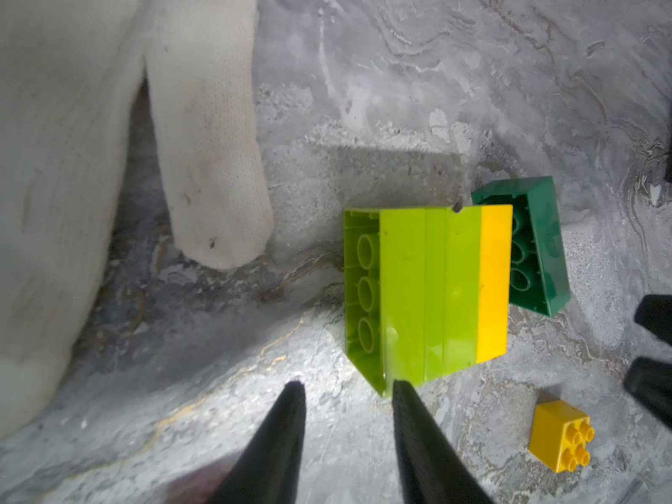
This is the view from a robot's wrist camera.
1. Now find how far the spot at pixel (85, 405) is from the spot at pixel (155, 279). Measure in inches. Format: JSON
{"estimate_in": 1.6}
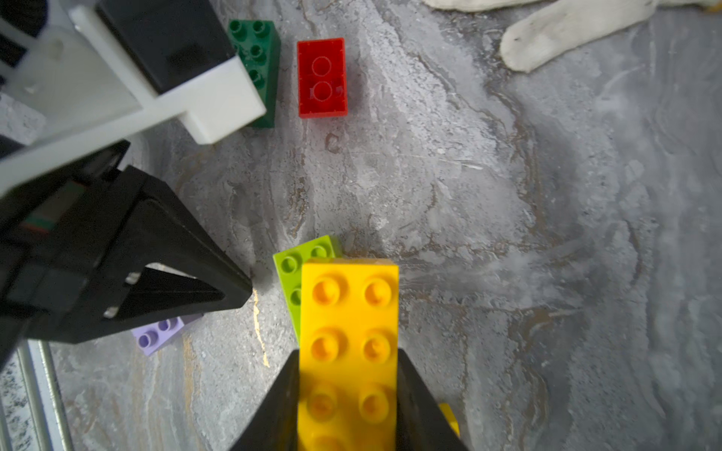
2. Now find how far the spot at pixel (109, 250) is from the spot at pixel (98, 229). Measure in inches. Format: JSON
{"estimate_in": 0.3}
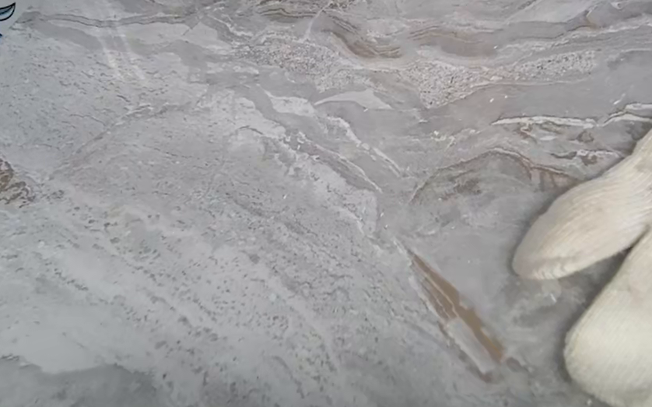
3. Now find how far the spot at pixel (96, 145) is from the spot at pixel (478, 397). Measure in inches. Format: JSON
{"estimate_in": 8.3}
